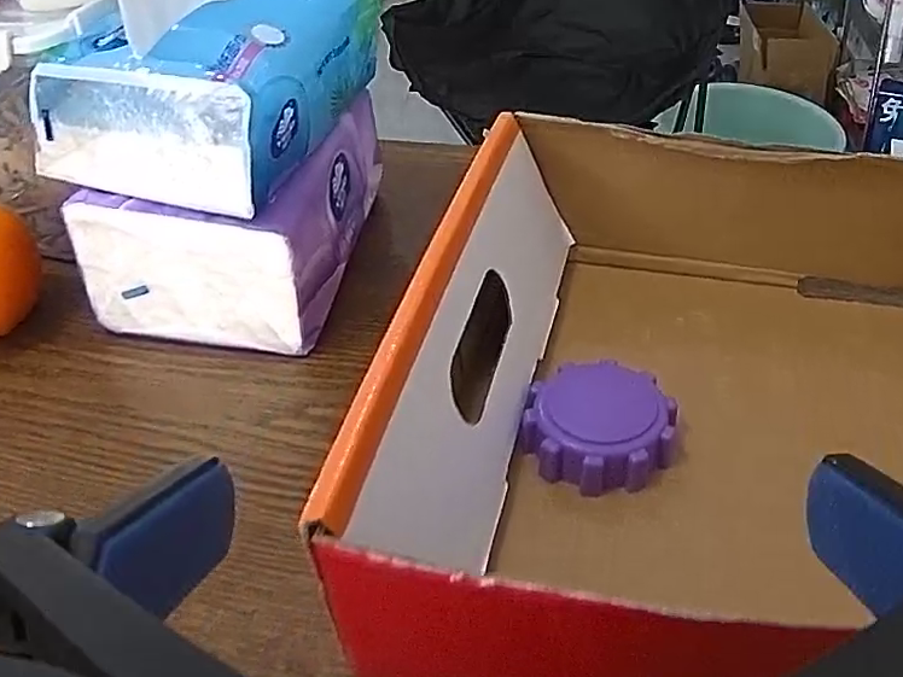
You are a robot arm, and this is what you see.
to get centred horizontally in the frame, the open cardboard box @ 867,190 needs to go left.
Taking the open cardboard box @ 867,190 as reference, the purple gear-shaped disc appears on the left side in the photo.
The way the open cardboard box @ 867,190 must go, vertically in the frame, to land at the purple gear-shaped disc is down.
